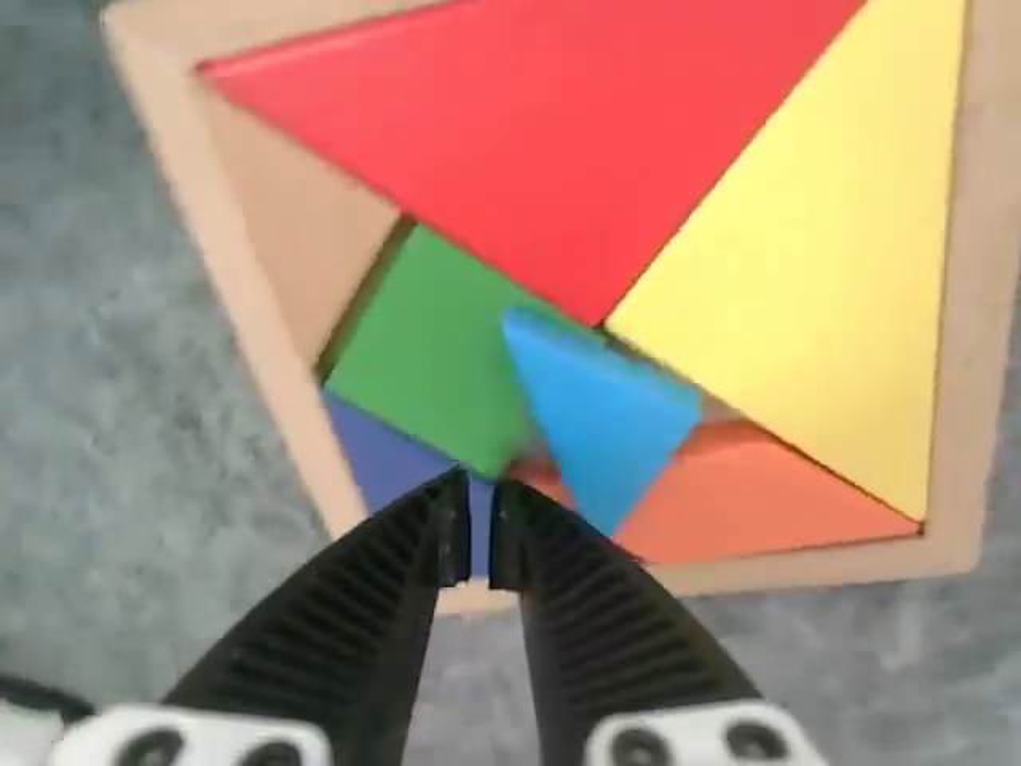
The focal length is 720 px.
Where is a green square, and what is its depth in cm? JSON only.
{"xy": [423, 359], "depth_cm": 12.4}
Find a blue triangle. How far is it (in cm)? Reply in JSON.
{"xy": [599, 422], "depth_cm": 12.2}
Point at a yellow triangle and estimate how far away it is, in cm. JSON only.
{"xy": [814, 305], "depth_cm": 11.3}
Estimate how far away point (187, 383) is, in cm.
14.7
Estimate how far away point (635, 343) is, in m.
0.119
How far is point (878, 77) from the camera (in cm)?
9.5
